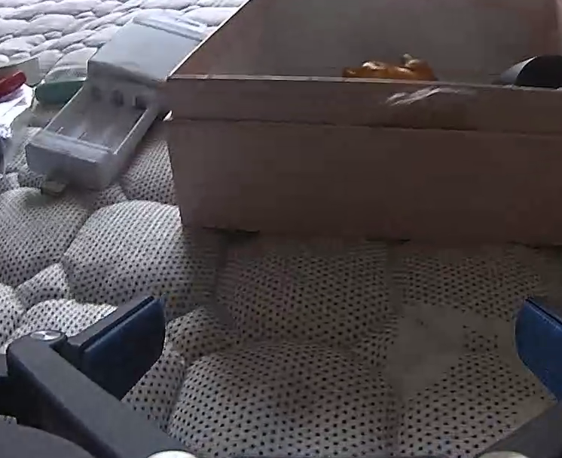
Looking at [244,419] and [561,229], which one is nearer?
[244,419]

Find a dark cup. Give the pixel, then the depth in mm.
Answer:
[550,73], 248 mm

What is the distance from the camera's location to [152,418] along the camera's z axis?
0.17m

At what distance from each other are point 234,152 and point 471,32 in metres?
0.21

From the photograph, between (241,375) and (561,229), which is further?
(561,229)

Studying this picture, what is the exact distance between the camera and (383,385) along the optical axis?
170mm

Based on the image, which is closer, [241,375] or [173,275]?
[241,375]

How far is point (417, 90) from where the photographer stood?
0.608 feet

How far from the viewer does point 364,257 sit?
220 millimetres

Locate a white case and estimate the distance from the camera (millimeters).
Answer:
(103, 121), 295 millimeters

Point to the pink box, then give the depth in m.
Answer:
(417, 171), 0.204 m

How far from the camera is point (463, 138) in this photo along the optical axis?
0.19m

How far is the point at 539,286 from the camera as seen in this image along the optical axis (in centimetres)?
19.7

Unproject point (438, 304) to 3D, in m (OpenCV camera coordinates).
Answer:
(0.056, 0.028, 0.196)

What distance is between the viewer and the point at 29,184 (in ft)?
0.93

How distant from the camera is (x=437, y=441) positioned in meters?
0.15

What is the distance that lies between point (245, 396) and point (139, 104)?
0.20m

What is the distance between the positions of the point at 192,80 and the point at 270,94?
30 mm

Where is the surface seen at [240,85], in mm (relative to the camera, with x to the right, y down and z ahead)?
(-15, -52, 200)

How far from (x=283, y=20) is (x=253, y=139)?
0.584 feet
